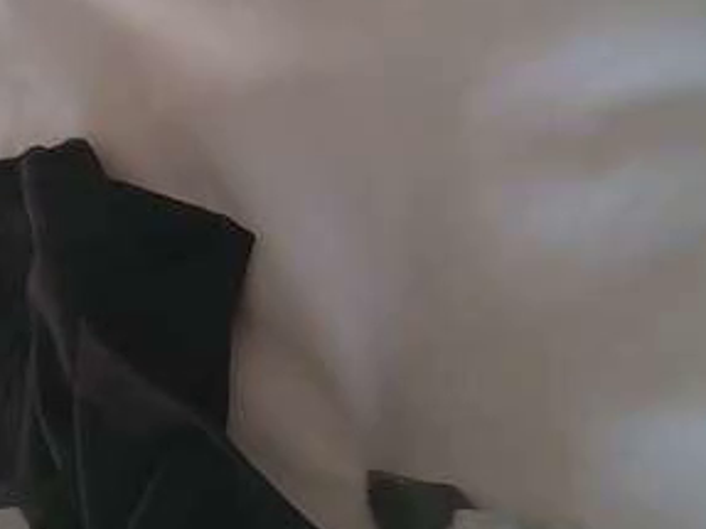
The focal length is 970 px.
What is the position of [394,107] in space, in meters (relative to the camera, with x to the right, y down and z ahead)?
(0.009, -0.037, 0.236)

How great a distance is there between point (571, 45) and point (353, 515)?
108 millimetres

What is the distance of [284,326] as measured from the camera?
230mm

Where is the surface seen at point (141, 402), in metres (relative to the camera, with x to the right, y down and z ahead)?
(-0.050, 0.033, 0.223)

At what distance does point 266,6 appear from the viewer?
0.279 meters

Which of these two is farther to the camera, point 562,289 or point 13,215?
point 13,215

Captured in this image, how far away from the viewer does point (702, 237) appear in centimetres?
18.2

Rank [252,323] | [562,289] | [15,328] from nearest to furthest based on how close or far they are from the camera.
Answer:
[562,289]
[252,323]
[15,328]

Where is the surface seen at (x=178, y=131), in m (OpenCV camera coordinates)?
(-0.052, -0.040, 0.285)

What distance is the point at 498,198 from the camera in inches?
8.25

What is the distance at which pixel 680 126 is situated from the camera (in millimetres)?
192

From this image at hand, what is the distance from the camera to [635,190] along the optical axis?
19.3 cm

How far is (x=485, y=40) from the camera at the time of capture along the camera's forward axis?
22.7cm

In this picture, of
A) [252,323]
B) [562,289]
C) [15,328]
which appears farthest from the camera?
[15,328]

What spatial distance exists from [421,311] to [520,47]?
0.062 meters

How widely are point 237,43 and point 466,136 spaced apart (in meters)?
0.092

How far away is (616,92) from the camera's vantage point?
0.203 meters

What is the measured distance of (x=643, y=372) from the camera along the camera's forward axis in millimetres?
179

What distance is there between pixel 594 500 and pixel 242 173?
128 mm

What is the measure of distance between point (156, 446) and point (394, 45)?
113 millimetres

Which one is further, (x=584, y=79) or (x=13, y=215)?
(x=13, y=215)

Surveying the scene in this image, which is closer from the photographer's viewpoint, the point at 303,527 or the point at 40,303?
the point at 303,527

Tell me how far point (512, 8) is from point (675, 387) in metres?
0.095
